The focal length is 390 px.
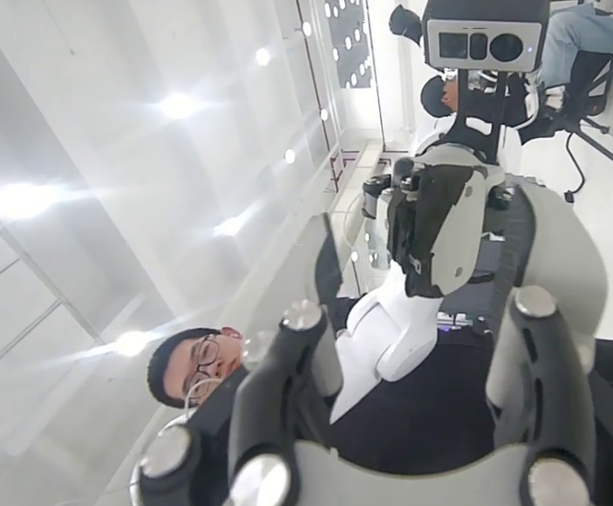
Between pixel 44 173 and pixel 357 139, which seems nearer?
pixel 44 173

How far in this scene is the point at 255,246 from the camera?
20.027 ft

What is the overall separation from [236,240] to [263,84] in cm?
233.7

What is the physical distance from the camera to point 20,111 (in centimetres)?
420.5

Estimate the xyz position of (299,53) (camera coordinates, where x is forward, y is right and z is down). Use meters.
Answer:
(6.550, -0.086, -3.401)

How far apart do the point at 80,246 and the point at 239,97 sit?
8.465 ft

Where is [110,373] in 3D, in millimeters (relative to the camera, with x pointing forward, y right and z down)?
(4926, -1906, 1208)

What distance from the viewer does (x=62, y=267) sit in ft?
15.258

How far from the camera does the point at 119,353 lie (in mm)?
4958

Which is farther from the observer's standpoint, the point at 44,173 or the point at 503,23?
the point at 44,173

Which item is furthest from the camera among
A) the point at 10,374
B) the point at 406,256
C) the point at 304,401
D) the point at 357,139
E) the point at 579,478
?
the point at 357,139

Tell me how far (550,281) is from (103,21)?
538.5cm

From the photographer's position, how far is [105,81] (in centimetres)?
452.6

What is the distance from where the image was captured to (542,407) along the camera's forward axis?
6.2cm

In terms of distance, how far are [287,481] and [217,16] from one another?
20.013 feet

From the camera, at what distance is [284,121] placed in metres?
6.356

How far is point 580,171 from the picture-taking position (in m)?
2.453

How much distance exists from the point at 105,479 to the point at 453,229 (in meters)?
5.746

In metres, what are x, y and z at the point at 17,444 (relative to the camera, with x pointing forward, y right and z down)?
(4.457, -2.392, 1.633)

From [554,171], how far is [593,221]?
990mm

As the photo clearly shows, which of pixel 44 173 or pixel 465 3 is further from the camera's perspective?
pixel 44 173

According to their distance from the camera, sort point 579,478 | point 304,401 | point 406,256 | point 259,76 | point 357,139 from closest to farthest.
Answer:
1. point 579,478
2. point 304,401
3. point 406,256
4. point 259,76
5. point 357,139

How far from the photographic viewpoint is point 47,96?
166.24 inches
